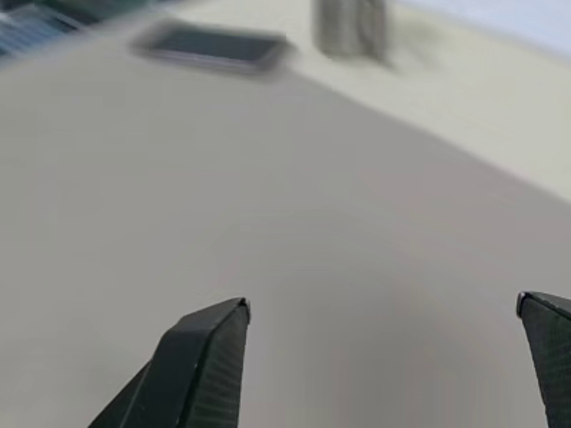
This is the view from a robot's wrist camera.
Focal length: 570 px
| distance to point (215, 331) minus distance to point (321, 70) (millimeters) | -516 |
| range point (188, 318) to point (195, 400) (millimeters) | 22 |
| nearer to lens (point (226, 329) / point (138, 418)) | point (138, 418) |
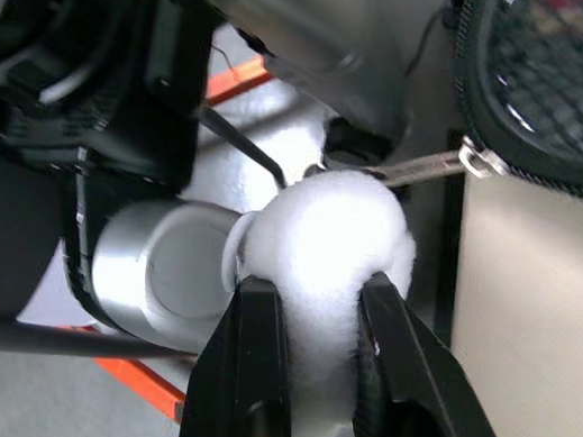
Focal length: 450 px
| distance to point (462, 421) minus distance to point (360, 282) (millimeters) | -20 |
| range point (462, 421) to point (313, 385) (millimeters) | 28 |
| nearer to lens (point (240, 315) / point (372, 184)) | point (240, 315) |
